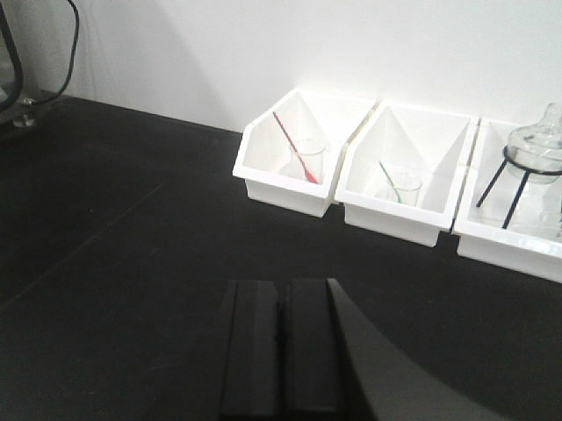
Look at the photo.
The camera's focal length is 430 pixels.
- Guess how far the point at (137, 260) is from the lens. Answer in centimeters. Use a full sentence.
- Along the camera's viewing axis, the point at (137, 260) is 57.1 centimetres out.
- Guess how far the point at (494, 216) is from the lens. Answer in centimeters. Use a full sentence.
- Along the camera's viewing axis, the point at (494, 216) is 59.3 centimetres out.
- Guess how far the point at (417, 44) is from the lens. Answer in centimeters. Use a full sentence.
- Along the camera's viewing axis, the point at (417, 44) is 65.1 centimetres out.
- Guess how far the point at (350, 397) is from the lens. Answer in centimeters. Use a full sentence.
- Along the camera's viewing axis, the point at (350, 397) is 7.6 centimetres out.
